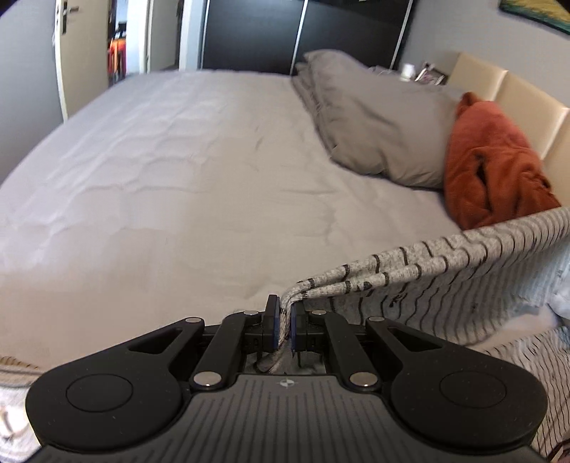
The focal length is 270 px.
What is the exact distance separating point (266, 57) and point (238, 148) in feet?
6.088

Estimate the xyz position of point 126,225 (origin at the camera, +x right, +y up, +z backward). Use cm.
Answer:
(-26.1, 1.7, -37.4)

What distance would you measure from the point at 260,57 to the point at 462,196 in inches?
81.78

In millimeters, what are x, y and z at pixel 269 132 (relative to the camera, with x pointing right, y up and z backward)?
(-51, 282, -689)

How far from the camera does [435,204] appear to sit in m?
0.599

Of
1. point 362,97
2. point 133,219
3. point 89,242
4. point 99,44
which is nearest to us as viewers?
point 89,242

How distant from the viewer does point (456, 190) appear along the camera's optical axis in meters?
0.550

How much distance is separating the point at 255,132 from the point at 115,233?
45.8 cm

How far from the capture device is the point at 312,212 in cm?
48.0

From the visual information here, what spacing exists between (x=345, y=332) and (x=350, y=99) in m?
0.807

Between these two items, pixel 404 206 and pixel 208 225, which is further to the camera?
pixel 404 206

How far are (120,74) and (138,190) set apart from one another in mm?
3527

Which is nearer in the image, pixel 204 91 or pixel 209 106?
pixel 209 106

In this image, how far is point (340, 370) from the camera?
0.062 metres

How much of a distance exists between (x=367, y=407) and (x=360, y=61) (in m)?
2.557

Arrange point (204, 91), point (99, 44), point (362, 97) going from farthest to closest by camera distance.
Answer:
point (99, 44), point (204, 91), point (362, 97)

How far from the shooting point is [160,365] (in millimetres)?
60

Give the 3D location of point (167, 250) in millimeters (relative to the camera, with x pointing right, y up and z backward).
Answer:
(-175, -21, -359)

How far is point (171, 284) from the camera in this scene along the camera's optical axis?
32.3cm

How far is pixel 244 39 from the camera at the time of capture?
5.815 feet

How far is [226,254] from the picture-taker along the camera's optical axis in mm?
376

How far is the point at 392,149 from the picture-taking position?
24.44 inches

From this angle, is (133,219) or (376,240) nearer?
(133,219)
